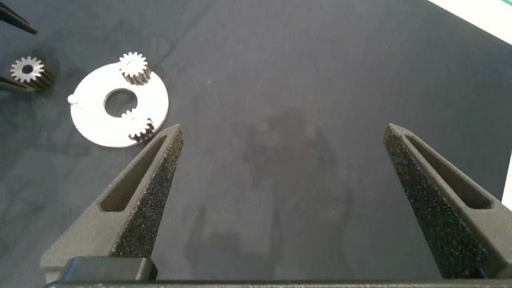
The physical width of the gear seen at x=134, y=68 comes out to 0.039 meters.
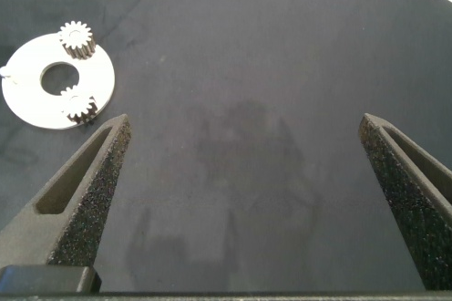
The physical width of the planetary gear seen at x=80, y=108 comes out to 0.036 meters.
